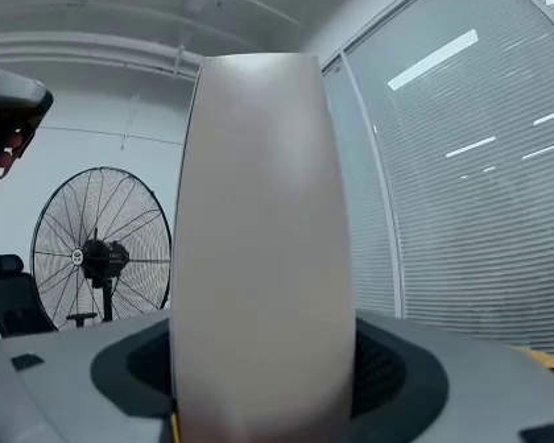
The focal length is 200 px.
**Question:** Is pixel 330,50 farther from the camera than pixel 239,306, or is it the other way around? Answer in a sentence.
**Answer:** The more distant is pixel 330,50.

**Question:** Tell me which of pixel 91,152 and pixel 404,201 is more distant from the lens. Tell me briefly.
**Answer:** Pixel 91,152, I'd say.

**Question:** How far back from the lens is pixel 83,111? Tell me briefly.
**Answer:** Somewhere near 4.1 ft.

**Question:** From where the camera sits, does pixel 360,241 lie nearer than pixel 318,53?
**Answer:** Yes

